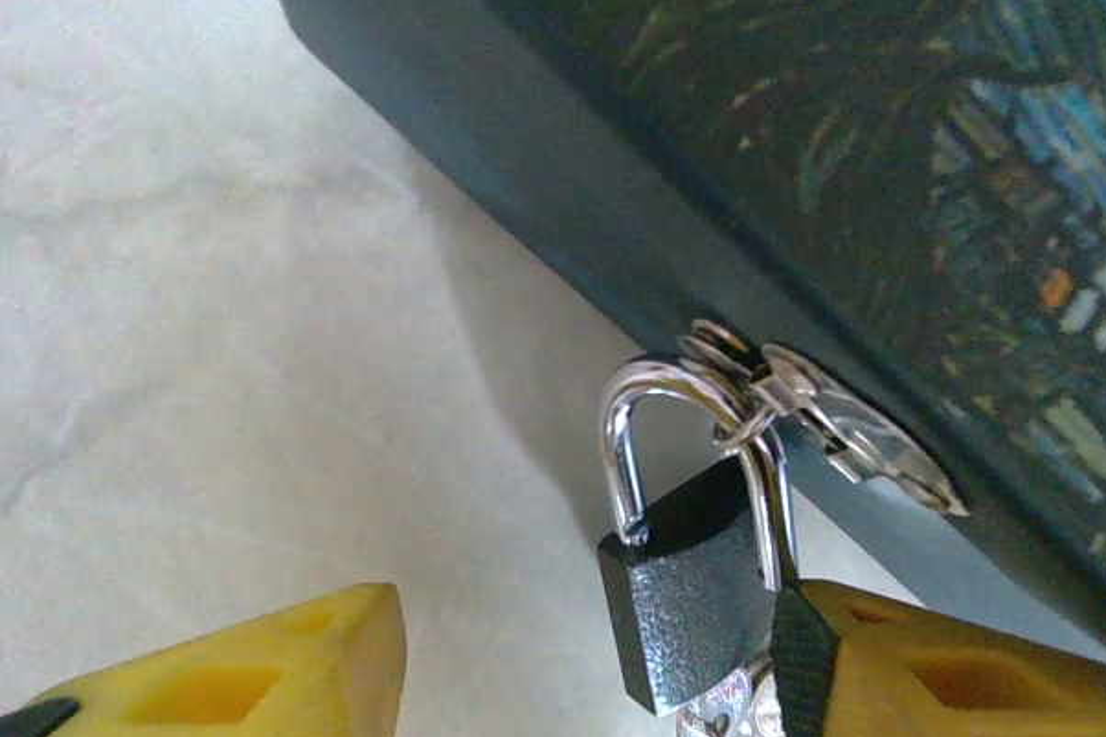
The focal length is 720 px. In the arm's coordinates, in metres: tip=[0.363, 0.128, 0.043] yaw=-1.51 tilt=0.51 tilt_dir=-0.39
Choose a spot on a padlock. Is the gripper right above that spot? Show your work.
Padlock: pixel (678, 616)
Where the gripper would land: (549, 559)
Offset right in the picture ≈ 0.014 m
Offset up in the picture ≈ -0.002 m
Picture right, in the arm's axes = (cos(yaw), sin(yaw)) = (cos(-1.51), sin(-1.51)) = (0.061, -0.998)
Picture up, in the arm's axes = (-sin(yaw), cos(yaw)) = (0.998, 0.061)
Move = offset right × picture right + offset up × picture up = 0.014 × (0.061, -0.998) + (-0.002) × (0.998, 0.061) = (-0.001, -0.014) m
Target = tip + move = (0.363, 0.128) + (-0.001, -0.014) = (0.362, 0.114) m
Length of the move = √((-0.001)² + (-0.014)²) = 0.014 m
Lined up (within 0.02 m)? 0.014 < 0.02, so yes
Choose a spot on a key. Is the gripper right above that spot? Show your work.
Key: pixel (722, 728)
Where the gripper would land: (549, 559)
Offset right in the picture ≈ 0.025 m
Offset up in the picture ≈ -0.025 m
Picture right, in the arm's axes = (cos(yaw), sin(yaw)) = (cos(-1.51), sin(-1.51)) = (0.061, -0.998)
Picture up, in the arm's axes = (-sin(yaw), cos(yaw)) = (0.998, 0.061)
Move = offset right × picture right + offset up × picture up = 0.025 × (0.061, -0.998) + (-0.025) × (0.998, 0.061) = (-0.023, -0.026) m
Target = tip + move = (0.363, 0.128) + (-0.023, -0.026) = (0.340, 0.102) m
Length of the move = √((-0.023)² + (-0.026)²) = 0.035 m
Lined up (within 0.02 m)? 0.035 ≥ 0.02, so no
